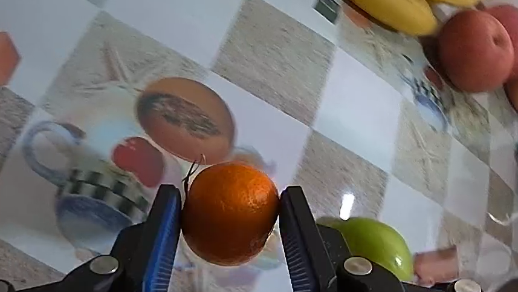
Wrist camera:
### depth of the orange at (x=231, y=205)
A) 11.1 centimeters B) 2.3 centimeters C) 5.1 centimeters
A

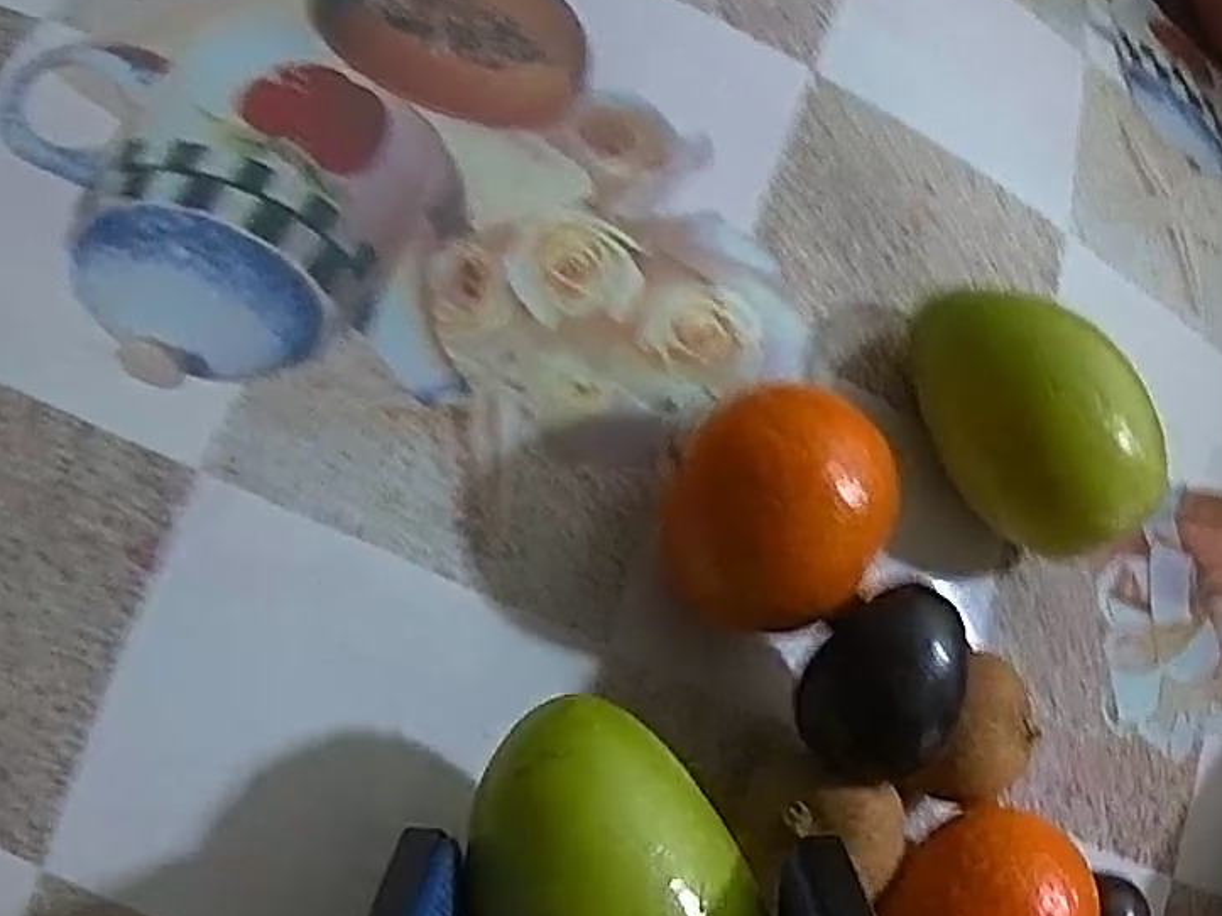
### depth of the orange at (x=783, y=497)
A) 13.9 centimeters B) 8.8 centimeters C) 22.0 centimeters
A

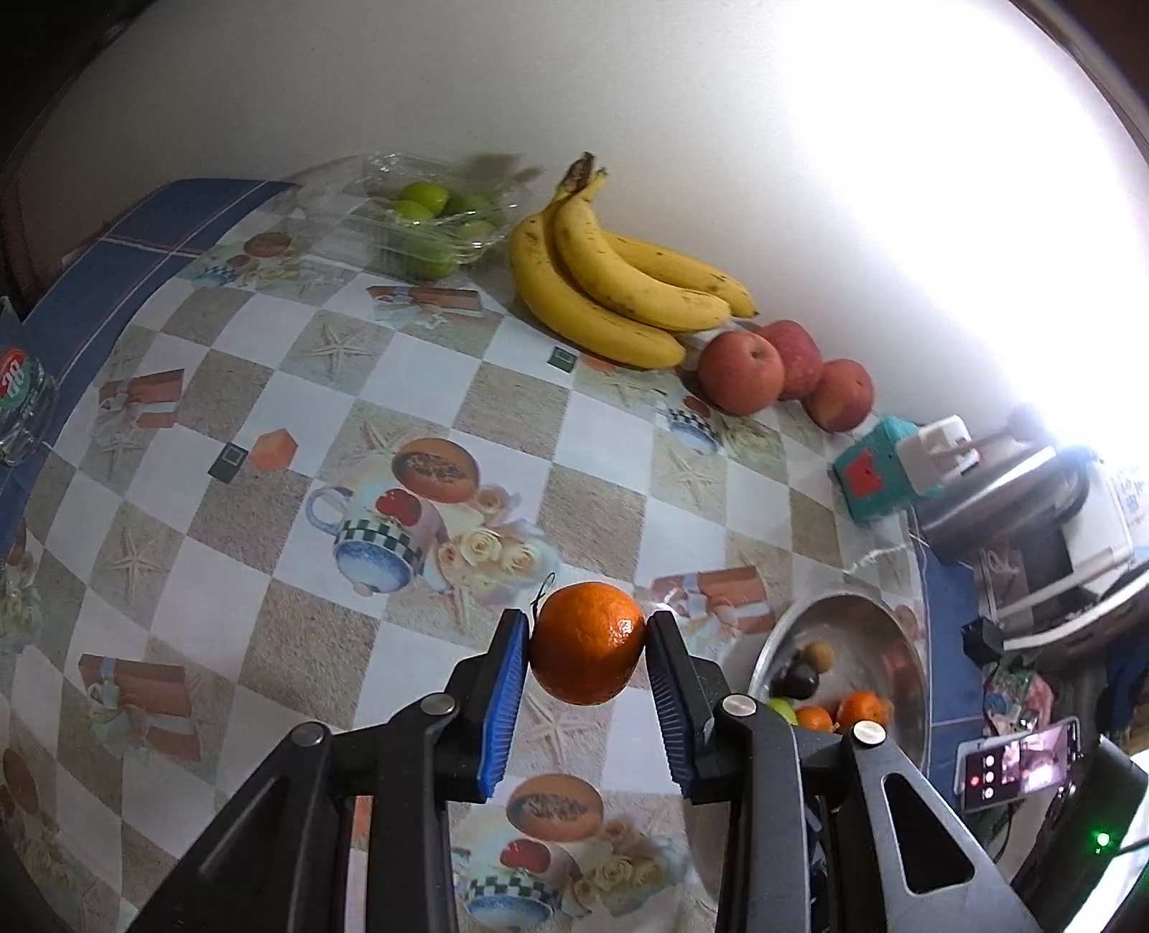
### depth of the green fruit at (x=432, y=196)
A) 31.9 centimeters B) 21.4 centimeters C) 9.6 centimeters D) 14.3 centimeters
A

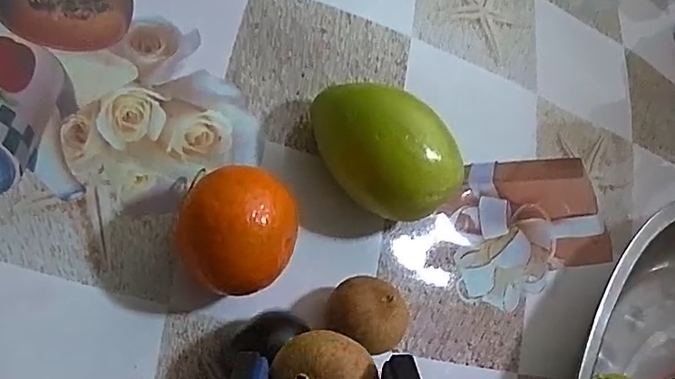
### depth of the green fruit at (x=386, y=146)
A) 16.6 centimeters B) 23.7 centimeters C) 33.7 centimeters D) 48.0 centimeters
A

